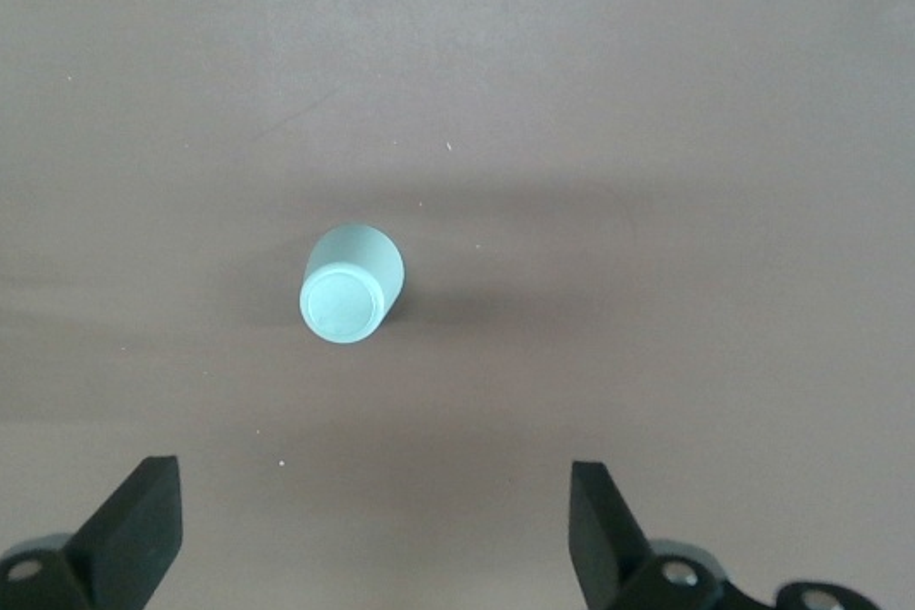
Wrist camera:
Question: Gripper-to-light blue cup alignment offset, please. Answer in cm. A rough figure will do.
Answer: 3 cm left / 0 cm up

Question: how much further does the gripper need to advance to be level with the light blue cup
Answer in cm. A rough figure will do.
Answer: 27 cm

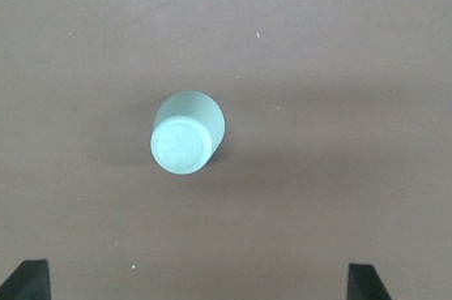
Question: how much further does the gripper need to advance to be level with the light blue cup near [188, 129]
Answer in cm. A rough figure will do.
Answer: 30 cm

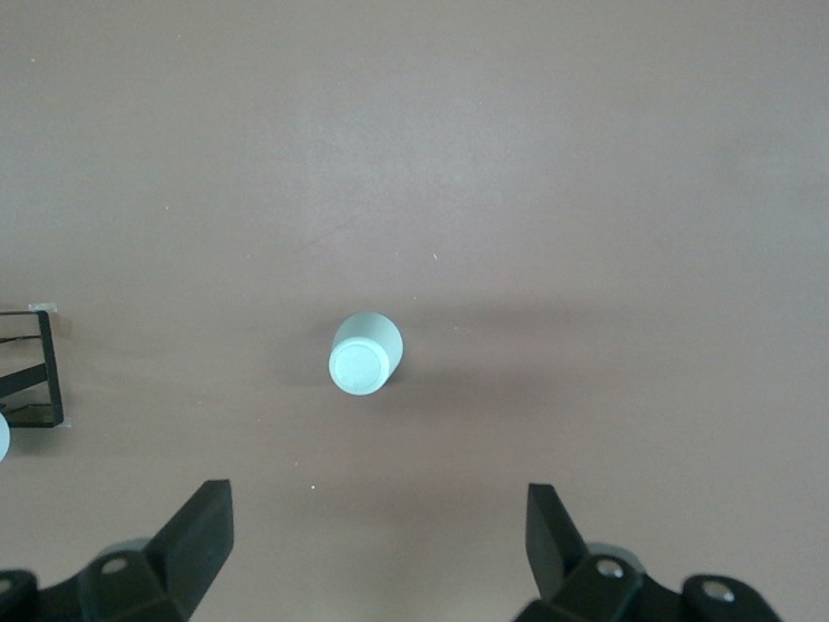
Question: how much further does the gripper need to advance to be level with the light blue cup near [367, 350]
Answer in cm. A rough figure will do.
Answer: 30 cm

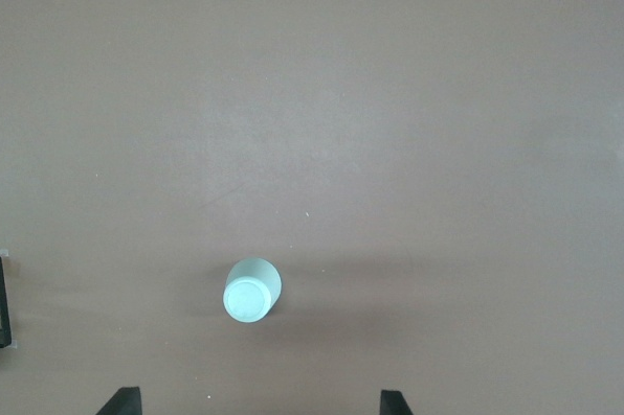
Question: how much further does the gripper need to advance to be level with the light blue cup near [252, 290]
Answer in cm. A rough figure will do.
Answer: 31 cm

